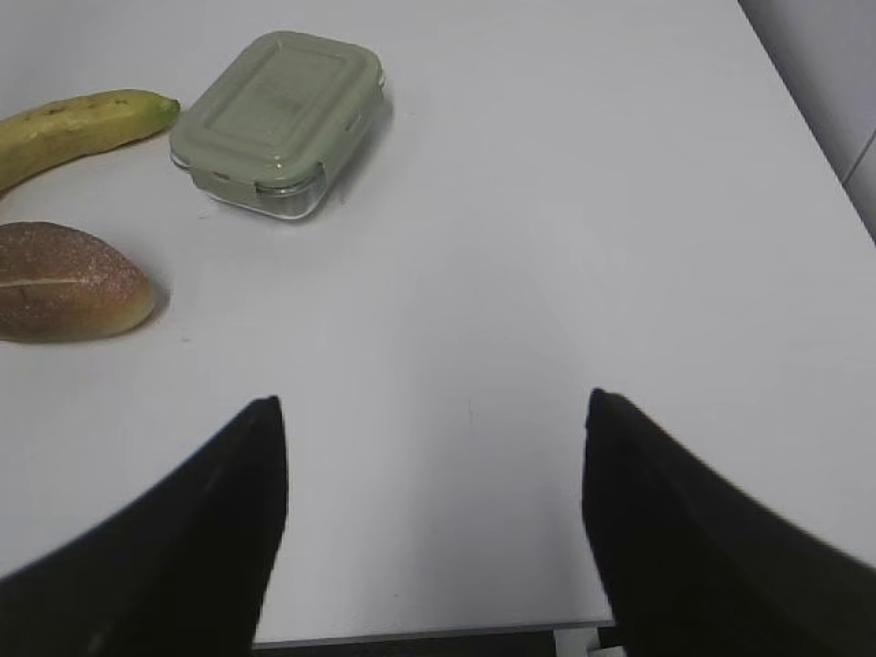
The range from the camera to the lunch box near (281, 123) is 16.6 inches.
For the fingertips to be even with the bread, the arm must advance 9.4 inches.
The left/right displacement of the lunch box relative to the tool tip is 3.5 inches to the left.
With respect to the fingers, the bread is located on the left.
